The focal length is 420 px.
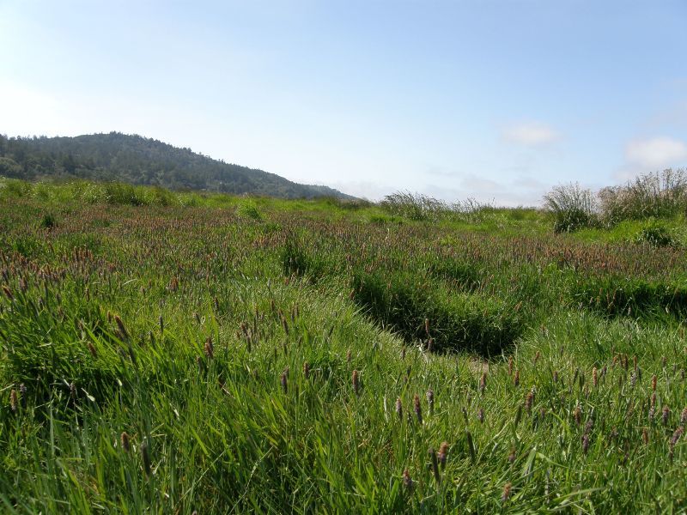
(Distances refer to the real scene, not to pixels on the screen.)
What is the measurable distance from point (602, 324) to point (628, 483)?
2.69 m

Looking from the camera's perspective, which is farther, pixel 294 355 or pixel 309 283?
pixel 309 283

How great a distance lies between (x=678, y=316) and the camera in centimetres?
452

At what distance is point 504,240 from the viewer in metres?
9.47

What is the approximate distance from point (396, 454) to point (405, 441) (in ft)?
0.23

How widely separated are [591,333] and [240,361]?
2.93m

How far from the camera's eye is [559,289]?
5.17m

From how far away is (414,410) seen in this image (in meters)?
1.63

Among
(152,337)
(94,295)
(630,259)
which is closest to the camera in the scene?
(152,337)

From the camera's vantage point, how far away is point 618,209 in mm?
13477

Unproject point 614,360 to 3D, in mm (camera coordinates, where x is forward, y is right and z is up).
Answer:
(2508, 1599, -606)

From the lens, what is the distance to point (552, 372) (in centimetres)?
262

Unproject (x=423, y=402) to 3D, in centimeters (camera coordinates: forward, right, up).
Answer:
(194, 37, -66)

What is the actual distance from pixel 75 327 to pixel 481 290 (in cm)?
416

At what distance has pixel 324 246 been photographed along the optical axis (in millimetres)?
6133

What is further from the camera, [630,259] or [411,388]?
[630,259]

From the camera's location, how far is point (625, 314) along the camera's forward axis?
4.90 metres

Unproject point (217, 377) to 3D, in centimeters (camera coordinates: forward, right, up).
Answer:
(199, -59, -56)

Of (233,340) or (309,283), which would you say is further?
(309,283)

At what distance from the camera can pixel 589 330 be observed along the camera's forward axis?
366 centimetres

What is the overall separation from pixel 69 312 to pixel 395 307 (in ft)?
10.1

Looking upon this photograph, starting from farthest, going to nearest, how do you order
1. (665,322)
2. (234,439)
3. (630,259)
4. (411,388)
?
(630,259)
(665,322)
(411,388)
(234,439)

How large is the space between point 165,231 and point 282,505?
7.05 metres
